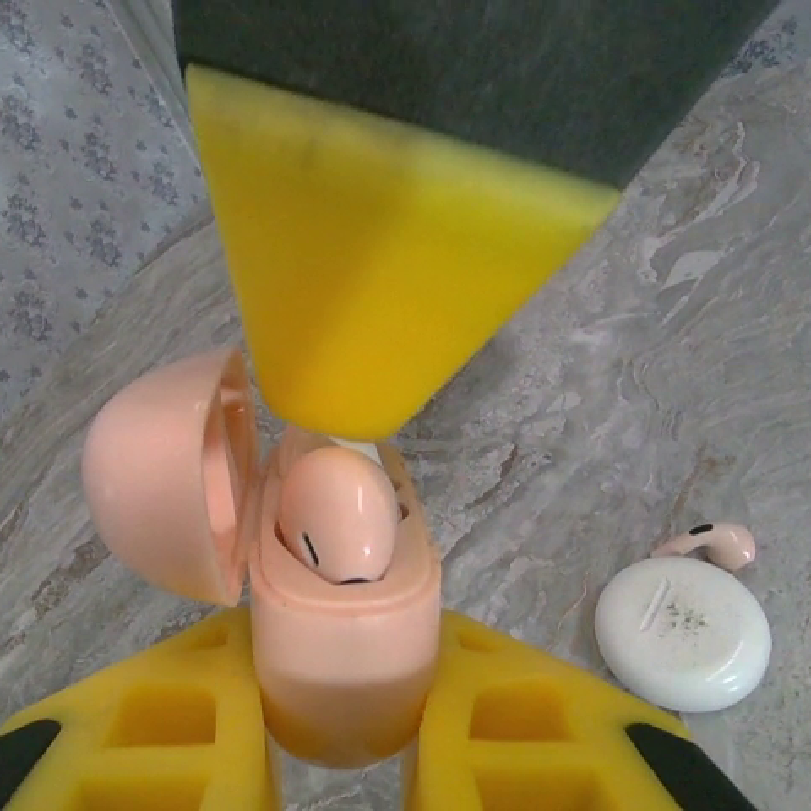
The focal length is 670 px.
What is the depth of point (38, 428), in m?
0.511
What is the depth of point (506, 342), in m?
0.362
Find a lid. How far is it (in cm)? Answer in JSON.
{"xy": [161, 473], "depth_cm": 6.5}
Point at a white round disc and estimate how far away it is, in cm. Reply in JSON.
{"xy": [683, 629], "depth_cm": 20.0}
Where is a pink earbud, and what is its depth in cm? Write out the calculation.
Pixel: (330, 512)
Endpoints: (323, 578), (353, 450)
Apparent size = √((353 − 323)² + (578 − 450)²) = 131 px
True size ≈ 1.4 cm
Distance = focal length × true size / apparent size = 670 × 1.4 / 131 = 7.2 cm
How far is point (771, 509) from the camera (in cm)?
23.7
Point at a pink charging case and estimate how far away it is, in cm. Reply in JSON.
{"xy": [340, 610], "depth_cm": 6.1}
